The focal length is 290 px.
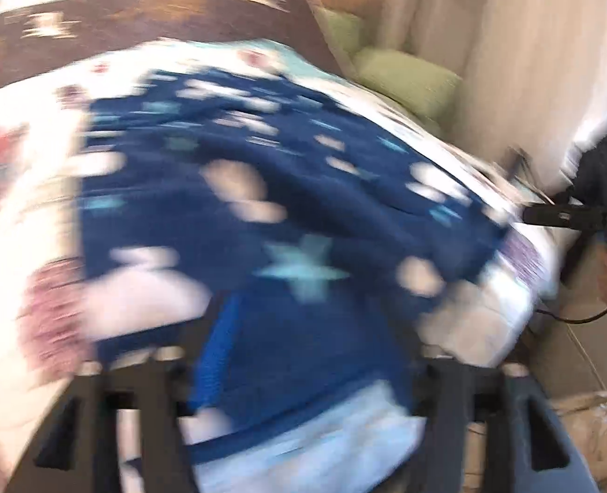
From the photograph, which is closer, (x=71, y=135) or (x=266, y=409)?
(x=266, y=409)

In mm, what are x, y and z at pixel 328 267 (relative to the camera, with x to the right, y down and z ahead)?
(16, 13, 188)

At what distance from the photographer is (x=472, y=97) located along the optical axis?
1.03m

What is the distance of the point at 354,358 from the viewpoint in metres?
0.15

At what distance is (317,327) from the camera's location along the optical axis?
159 millimetres

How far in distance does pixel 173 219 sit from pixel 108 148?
0.553ft

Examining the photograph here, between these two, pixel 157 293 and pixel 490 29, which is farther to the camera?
pixel 490 29

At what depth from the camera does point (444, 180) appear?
11.69 inches

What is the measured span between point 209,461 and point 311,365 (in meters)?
0.07

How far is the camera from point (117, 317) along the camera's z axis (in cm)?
12.2

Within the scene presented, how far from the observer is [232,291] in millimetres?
155

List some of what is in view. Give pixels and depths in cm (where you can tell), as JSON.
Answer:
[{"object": "dark blue star-printed garment", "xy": [238, 192], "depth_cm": 22.0}, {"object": "dark brown patterned headboard", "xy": [127, 15], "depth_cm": 67.8}, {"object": "white printed bedcover", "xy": [5, 220]}]

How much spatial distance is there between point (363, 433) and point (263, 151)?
248mm

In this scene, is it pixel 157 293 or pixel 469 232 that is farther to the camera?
pixel 469 232

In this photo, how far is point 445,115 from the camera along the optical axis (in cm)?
104.6

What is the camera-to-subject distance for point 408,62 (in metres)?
1.08

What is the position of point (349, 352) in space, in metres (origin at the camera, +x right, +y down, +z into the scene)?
(0.026, 0.060, 0.153)

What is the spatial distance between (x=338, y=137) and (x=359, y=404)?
290 millimetres
